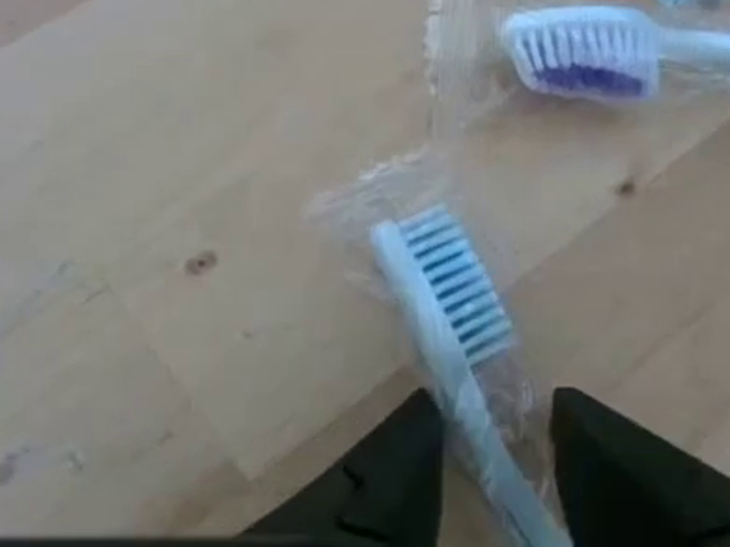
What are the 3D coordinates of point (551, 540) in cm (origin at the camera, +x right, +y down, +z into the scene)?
(3.3, 4.7, 10.1)

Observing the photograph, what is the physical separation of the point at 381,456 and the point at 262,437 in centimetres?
3.8

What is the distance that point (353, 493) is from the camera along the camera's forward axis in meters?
0.07

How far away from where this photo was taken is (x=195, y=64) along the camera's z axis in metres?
0.12

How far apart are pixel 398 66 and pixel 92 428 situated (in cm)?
8.8

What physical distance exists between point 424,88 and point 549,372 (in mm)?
61

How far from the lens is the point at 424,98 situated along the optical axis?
0.401 feet

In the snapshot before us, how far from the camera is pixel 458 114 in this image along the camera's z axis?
122 millimetres

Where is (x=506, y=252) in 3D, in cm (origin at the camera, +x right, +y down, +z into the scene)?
(2.8, -0.4, 11.6)

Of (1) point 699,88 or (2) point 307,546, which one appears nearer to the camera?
(2) point 307,546

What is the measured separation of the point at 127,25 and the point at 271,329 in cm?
6.5

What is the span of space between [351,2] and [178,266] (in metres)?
0.06

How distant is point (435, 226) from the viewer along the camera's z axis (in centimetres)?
11.5

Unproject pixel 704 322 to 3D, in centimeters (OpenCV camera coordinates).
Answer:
(6.8, 1.0, 11.4)

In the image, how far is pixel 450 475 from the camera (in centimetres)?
10.6

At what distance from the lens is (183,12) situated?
0.12 m

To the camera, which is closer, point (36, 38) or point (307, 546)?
point (307, 546)

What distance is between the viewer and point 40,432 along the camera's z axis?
108mm

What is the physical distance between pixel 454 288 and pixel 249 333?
3.8 centimetres

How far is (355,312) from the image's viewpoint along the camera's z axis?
0.11 metres
